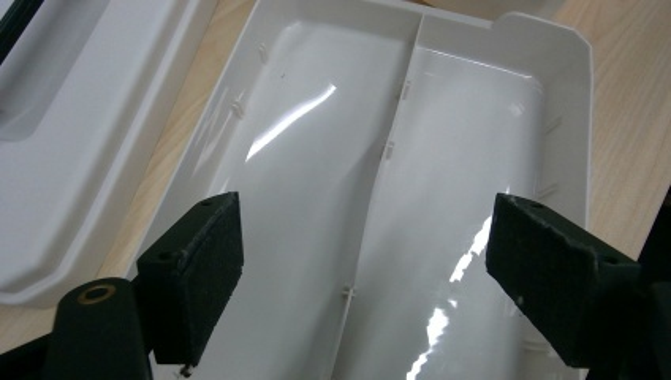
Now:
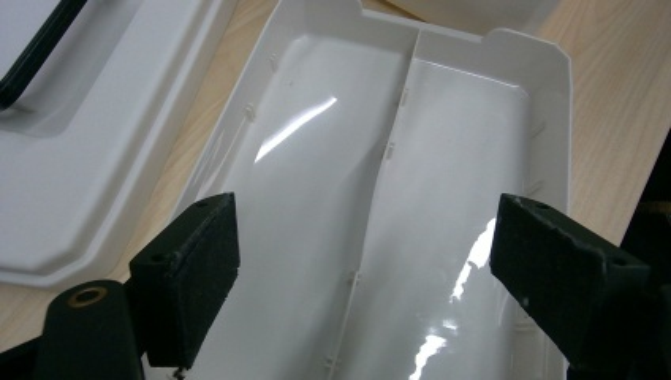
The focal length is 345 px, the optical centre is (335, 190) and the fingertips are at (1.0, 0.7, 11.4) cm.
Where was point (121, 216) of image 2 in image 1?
[98, 224]
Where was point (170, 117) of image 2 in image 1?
[150, 116]
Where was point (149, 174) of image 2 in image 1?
[129, 178]
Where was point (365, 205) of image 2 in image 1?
[363, 207]
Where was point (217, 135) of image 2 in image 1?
[200, 135]
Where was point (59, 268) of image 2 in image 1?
[30, 284]
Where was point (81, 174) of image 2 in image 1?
[52, 181]
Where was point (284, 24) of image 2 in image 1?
[273, 11]
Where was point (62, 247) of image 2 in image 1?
[31, 263]
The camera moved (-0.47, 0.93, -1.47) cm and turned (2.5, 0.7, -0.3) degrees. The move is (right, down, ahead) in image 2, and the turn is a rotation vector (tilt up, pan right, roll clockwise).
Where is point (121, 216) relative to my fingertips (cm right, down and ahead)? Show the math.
Same point in image 1: (98, 224)
Lens distortion: small
Corrected for the turn = (98, 224) rotated by (-2.5, -0.7, 0.3) degrees = (90, 238)
Shift in x = 90 - 121 = -31 px
Pixels from centre = 90 - 335 = -245 px
Depth = (focal length * move right - pixels from centre * move ahead) / shift = (345 * (-0.47) - (-245) * (-1.47)) / (-31) = (-162.15 - 360.15) / (-31) = -522.3 / (-31) = 16.8 cm
Right of the camera ≈ -10.6 cm
Down from the camera ≈ 1.3 cm
Offset = (right, down, depth) - fingertips = (-10.6, 1.3, 16.8) - (1.0, 0.7, 11.4) = (-11.6, 0.6, 5.4) cm
If I closed now, would that point be between the fingertips? no
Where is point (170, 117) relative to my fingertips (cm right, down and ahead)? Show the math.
Same point in image 1: (150, 116)
Lens distortion: small
Corrected for the turn = (150, 116) rotated by (-2.5, -0.7, 0.3) degrees = (146, 130)
Shift in x = 146 - 170 = -24 px
Pixels from centre = 146 - 335 = -189 px
Depth = (focal length * move right - pixels from centre * move ahead) / shift = (345 * (-0.47) - (-189) * (-1.47)) / (-24) = (-162.15 - 277.83) / (-24) = -439.98 / (-24) = 18.3 cm
Right of the camera ≈ -8.9 cm
Down from the camera ≈ -3.9 cm
Offset = (right, down, depth) - fingertips = (-8.9, -3.9, 18.3) - (1.0, 0.7, 11.4) = (-9.9, -4.6, 6.9) cm
If I closed now, would that point be between the fingertips? no
